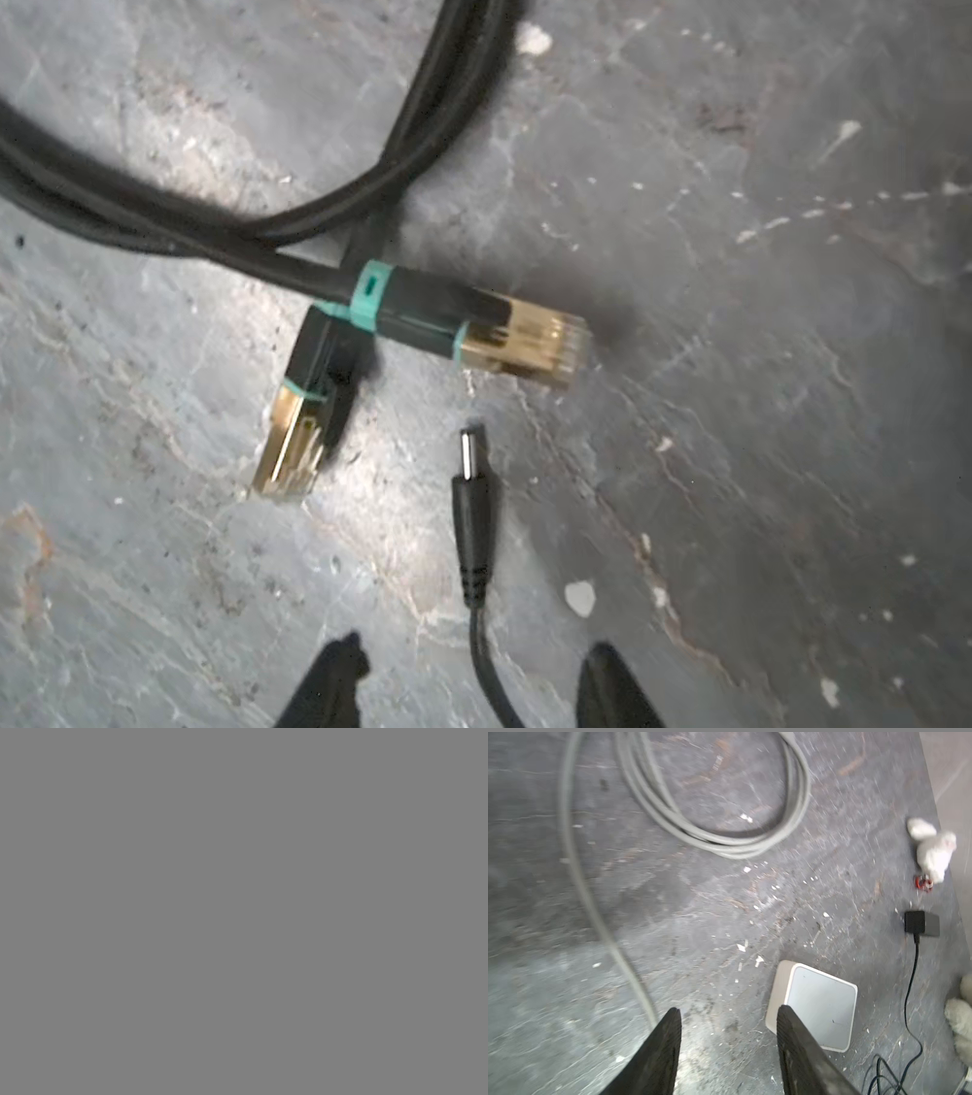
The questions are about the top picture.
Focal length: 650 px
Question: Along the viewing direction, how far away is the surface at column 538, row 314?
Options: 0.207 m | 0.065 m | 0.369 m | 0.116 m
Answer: 0.116 m

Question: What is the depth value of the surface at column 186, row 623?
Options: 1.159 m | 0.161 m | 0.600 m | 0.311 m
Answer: 0.161 m

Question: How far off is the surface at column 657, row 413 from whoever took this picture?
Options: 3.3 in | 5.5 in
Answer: 5.5 in

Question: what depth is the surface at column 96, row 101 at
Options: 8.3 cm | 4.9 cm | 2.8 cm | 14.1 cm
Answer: 14.1 cm

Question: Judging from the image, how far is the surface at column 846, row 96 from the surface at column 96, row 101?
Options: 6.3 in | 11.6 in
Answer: 6.3 in

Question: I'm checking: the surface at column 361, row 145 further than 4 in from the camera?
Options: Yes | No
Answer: Yes

